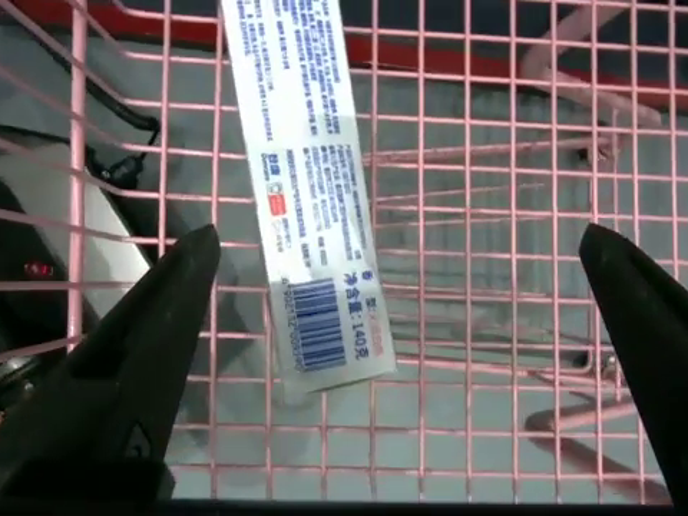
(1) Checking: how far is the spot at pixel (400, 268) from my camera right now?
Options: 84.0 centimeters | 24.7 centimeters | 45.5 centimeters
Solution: 84.0 centimeters
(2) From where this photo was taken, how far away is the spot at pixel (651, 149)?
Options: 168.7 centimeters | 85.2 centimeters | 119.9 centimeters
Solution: 85.2 centimeters
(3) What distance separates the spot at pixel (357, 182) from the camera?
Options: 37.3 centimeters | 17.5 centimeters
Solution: 17.5 centimeters
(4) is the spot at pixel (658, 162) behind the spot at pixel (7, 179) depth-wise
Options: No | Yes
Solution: Yes
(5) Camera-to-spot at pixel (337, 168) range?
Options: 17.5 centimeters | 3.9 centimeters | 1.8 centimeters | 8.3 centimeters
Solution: 17.5 centimeters
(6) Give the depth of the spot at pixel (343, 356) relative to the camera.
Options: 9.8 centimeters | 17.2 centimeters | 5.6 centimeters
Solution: 17.2 centimeters
